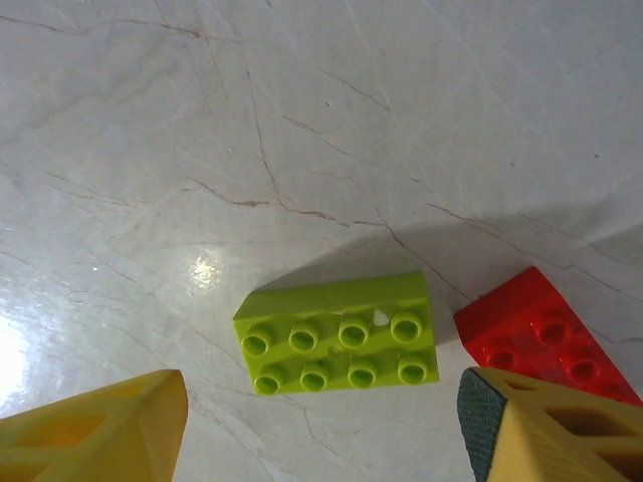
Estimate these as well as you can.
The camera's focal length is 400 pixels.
**Question:** Numbering the items starting from the image's left edge, which gets number 1, the lime lego located at (341,334) or the red lego located at (538,336)?
**Answer:** the lime lego

**Question:** Pulling a string tight with the lime lego located at (341,334) as the anchor and the red lego located at (538,336) as the far end, which way does it stretch in the image, left or right?
**Answer:** right

